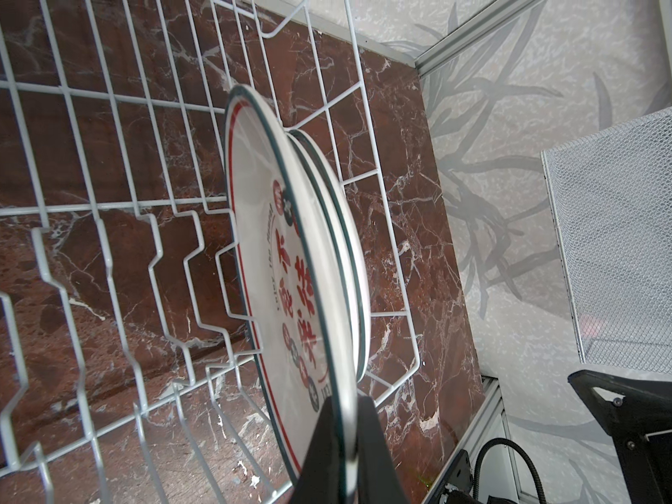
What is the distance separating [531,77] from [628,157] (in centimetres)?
21.3

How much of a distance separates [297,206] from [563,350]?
728 mm

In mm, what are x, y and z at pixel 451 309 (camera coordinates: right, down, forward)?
(243, 113, 584)

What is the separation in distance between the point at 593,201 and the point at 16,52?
74.4 centimetres

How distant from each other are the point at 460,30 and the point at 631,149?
14.77 inches

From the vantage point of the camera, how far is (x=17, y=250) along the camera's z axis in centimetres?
20.6

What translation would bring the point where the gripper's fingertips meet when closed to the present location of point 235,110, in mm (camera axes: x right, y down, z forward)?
(-52, -114, 44)

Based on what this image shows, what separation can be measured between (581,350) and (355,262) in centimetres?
54.1

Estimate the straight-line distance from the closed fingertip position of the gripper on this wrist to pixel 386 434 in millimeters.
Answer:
389

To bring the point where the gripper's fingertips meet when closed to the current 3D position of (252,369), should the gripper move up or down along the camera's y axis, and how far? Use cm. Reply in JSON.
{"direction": "down", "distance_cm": 6.4}

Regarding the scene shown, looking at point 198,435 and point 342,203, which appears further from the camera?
point 198,435

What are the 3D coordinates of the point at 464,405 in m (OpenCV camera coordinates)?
(0.268, 0.297, 0.574)

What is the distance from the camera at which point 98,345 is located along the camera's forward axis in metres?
0.228

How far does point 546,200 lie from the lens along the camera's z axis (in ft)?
1.794

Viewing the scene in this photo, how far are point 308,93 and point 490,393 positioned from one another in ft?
2.319

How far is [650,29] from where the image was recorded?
0.403 m

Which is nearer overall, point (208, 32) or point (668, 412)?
point (668, 412)

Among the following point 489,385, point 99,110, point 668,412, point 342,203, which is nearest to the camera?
point 342,203

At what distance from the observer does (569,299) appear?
44.6 cm

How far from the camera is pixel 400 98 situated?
0.544 metres

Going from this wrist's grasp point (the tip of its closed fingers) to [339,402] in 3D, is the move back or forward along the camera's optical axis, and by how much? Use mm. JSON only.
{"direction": "back", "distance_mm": 23}

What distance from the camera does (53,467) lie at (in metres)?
0.205

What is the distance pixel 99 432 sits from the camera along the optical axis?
0.222m

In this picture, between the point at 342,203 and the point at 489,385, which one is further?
the point at 489,385

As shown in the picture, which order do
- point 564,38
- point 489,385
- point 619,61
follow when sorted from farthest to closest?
point 489,385, point 564,38, point 619,61

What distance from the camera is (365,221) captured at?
44.0 cm

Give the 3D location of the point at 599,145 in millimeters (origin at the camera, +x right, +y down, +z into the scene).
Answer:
(445, -167, 453)
